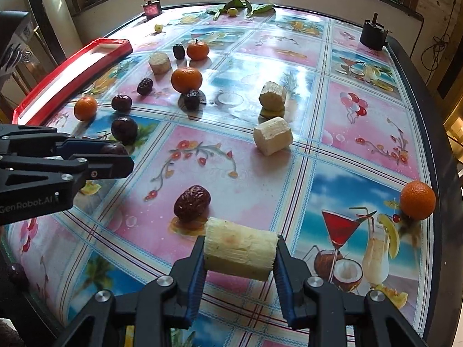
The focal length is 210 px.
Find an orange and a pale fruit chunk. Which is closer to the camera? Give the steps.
Orange: pixel (186, 78), depth ≈ 20.5 cm
Pale fruit chunk: pixel (238, 250), depth ≈ 9.4 cm
Compare the depths: 9.4 < 20.5
Closer to the camera: pale fruit chunk
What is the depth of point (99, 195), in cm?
16.6
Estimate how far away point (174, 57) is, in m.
0.281
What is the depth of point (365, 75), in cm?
25.1
